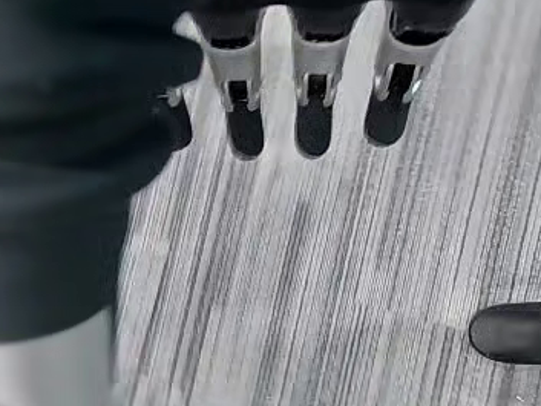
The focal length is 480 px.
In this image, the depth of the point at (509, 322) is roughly 53 cm.
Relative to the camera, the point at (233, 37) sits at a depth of 14 cm.
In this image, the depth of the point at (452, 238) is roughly 58 cm.
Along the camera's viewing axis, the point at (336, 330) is 58 cm out.
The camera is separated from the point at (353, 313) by 58 cm.
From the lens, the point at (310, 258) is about 61 cm away.
